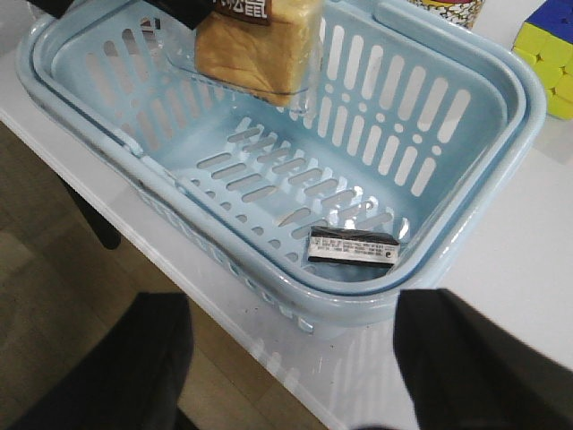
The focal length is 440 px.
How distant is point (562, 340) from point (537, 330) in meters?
0.021

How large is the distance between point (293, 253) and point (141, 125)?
0.188 m

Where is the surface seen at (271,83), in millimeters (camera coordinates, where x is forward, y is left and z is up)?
(305, 8, 83)

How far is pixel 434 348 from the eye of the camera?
89mm

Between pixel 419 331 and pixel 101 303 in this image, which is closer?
pixel 419 331

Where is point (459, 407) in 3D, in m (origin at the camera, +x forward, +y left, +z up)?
(0.075, -0.030, -0.034)

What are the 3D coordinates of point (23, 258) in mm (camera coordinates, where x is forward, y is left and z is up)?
(1298, 758, -157)

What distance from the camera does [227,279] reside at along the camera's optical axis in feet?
1.340

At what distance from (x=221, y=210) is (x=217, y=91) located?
27.7 cm

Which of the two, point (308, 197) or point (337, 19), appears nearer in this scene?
point (337, 19)

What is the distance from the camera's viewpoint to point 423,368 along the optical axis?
0.090m

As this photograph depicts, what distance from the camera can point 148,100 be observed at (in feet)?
1.351

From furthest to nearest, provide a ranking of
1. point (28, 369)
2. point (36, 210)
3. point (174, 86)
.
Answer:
point (36, 210) → point (28, 369) → point (174, 86)

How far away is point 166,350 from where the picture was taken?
88mm

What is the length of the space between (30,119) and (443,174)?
45.2 cm

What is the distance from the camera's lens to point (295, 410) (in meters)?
1.079

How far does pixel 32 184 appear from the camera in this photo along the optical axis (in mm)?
1436

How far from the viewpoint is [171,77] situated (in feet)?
1.376

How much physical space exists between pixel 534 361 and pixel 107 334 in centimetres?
8.3

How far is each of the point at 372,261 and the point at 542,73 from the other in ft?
1.004

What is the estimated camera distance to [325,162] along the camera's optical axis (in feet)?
1.544

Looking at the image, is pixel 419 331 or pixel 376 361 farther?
pixel 376 361

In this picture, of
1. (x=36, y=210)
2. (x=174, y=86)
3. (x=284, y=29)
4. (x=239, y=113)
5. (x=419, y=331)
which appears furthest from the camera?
(x=36, y=210)
